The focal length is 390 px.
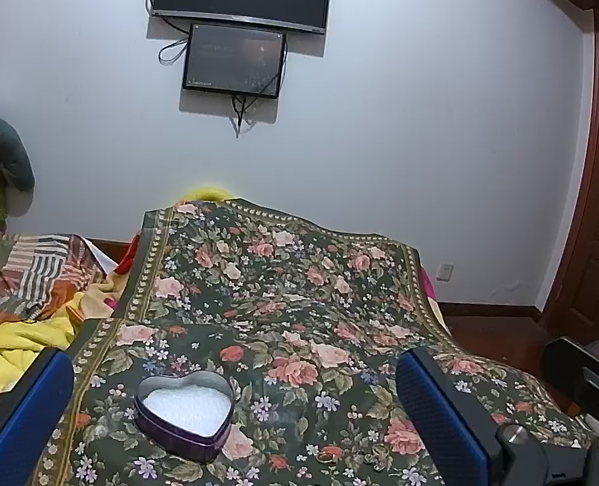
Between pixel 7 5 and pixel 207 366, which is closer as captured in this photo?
pixel 207 366

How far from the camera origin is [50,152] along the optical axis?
1447 mm

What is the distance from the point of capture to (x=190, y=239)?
0.819 metres

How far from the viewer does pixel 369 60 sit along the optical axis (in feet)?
5.151

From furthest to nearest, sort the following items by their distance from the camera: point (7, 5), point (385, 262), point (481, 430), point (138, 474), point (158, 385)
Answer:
point (7, 5)
point (385, 262)
point (158, 385)
point (138, 474)
point (481, 430)

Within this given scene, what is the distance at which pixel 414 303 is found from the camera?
0.960 meters

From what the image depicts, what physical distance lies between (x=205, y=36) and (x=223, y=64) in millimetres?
140

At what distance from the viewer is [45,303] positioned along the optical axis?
818mm

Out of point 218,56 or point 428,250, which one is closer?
point 218,56

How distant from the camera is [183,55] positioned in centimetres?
143.5

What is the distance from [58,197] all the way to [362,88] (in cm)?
147.4

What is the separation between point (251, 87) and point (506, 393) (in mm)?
1396

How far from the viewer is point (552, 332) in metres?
1.938

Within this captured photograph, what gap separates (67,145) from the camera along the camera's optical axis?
145.6 cm

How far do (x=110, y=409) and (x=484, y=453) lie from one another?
0.363 m

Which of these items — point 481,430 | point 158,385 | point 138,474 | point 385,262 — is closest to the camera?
point 481,430

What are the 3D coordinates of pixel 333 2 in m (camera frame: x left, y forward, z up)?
(-0.190, 1.460, 1.044)

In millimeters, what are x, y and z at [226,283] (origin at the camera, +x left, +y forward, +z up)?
(150, 794, -85)

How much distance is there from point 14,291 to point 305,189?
1245 millimetres

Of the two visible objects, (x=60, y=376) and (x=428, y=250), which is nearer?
(x=60, y=376)

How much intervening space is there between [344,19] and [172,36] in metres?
0.747

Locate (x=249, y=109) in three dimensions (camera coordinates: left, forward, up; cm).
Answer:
(19.9, 155.9, 56.7)

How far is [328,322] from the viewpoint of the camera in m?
0.641
